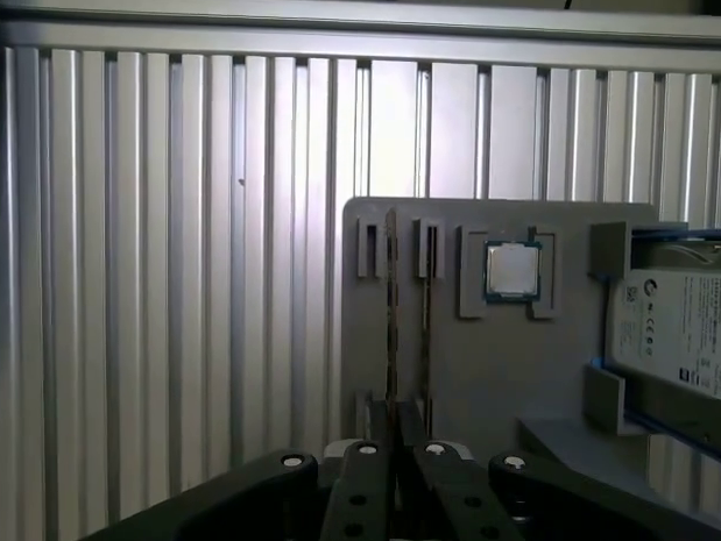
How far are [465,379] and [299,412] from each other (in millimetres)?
109

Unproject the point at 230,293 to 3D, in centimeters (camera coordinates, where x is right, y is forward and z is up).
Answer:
(-8.3, 29.3, -1.5)

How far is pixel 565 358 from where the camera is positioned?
0.298 meters

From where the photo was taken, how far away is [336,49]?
0.292 metres

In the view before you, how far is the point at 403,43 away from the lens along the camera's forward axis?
29.4 cm

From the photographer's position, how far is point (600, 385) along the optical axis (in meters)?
0.283

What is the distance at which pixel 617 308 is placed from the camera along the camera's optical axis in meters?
0.282

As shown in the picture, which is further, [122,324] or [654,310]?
[122,324]

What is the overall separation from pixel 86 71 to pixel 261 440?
0.847ft

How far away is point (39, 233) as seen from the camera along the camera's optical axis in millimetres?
285

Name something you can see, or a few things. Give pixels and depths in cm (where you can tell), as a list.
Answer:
- hard drive (684, 326): 23.0 cm
- bare processor chip (511, 270): 28.3 cm
- grey fixture (497, 374): 29.7 cm
- ram (390, 326)

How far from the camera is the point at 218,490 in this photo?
0.091 meters

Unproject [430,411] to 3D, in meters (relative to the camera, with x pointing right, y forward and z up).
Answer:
(0.044, 0.287, -0.088)

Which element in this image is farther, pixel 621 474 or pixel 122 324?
pixel 122 324

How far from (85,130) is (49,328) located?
12.8cm

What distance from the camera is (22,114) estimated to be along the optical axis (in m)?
0.283

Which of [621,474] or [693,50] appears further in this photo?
[693,50]

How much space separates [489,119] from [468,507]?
265mm
